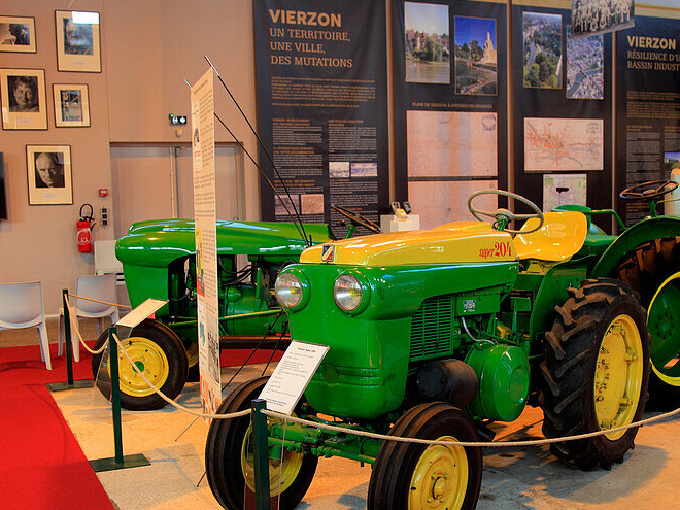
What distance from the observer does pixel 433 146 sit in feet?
33.3

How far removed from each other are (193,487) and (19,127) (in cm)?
596

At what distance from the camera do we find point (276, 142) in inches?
371

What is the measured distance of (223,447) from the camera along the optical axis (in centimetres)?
310

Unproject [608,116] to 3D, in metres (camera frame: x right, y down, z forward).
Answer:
(3.73, -1.92, 11.21)

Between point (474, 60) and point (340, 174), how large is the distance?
240 cm

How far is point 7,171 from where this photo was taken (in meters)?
8.54

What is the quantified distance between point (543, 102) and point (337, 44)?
2.96 meters

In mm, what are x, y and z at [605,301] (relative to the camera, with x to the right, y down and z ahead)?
(1195, 209, 3593)

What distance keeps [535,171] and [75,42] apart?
587 centimetres

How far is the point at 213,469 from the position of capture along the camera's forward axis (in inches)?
123

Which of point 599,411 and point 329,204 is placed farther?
point 329,204

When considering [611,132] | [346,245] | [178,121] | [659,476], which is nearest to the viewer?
[346,245]

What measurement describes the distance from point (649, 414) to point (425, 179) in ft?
19.6

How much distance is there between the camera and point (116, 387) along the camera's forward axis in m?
4.13

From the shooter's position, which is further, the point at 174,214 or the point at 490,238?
the point at 174,214

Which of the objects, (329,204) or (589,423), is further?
(329,204)

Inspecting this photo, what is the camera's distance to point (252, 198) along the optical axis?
947cm

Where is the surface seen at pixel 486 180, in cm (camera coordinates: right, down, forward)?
(192, -96, 1052)

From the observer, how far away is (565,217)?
3.96 metres

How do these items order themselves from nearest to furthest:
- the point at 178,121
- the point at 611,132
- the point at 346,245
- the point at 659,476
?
the point at 346,245 < the point at 659,476 < the point at 178,121 < the point at 611,132

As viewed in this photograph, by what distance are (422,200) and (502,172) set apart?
4.15 ft

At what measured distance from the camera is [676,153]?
11675 mm
